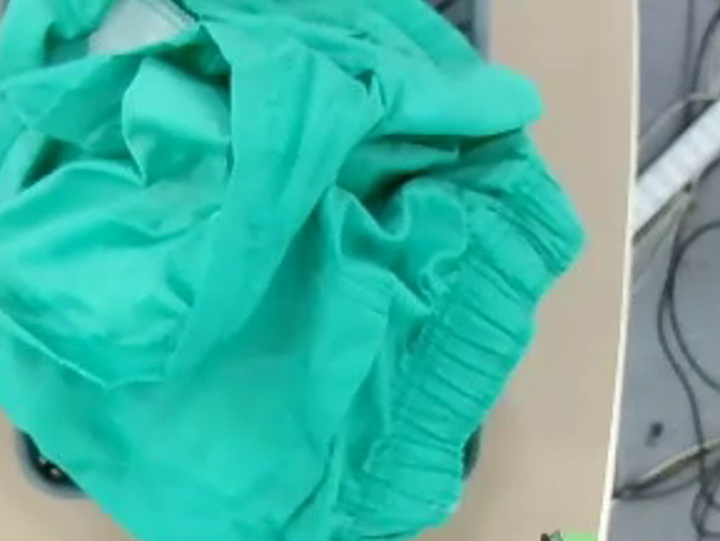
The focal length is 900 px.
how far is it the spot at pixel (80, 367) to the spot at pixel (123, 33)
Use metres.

approximately 0.178 metres

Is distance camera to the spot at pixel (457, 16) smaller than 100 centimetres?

yes

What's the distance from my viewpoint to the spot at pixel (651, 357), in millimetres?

approximately 1519 millimetres

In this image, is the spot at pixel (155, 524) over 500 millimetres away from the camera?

no

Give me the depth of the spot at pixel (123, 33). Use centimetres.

approximately 40.7 centimetres

